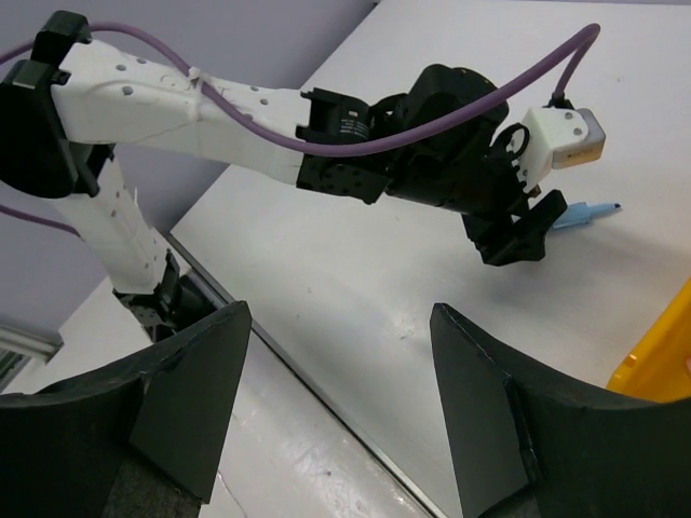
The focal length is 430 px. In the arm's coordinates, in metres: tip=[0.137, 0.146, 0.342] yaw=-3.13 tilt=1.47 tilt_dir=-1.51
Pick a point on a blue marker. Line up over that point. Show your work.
Blue marker: pixel (579, 215)
Going straight down, the gripper lands at: (505, 453)
Gap right in the image ≈ 0.126 m
Gap up in the image ≈ 0.233 m
Image right, in the arm's axes = (cos(yaw), sin(yaw)) = (cos(-3.13), sin(-3.13)) = (-1.000, -0.012)
Image up, in the arm's axes = (-sin(yaw), cos(yaw)) = (0.012, -1.000)
Move = gap right · image right + gap up · image up = 0.126 · (-1.000, -0.012) + 0.233 · (0.012, -1.000) = (-0.123, -0.235) m
New position = tip + move = (0.137, 0.146) + (-0.123, -0.235) = (0.014, -0.089) m
Length of the move = √((-0.123)² + (-0.235)²) = 0.265 m
Already lined up (within 0.02 m)? 0.265 ≥ 0.02, so no
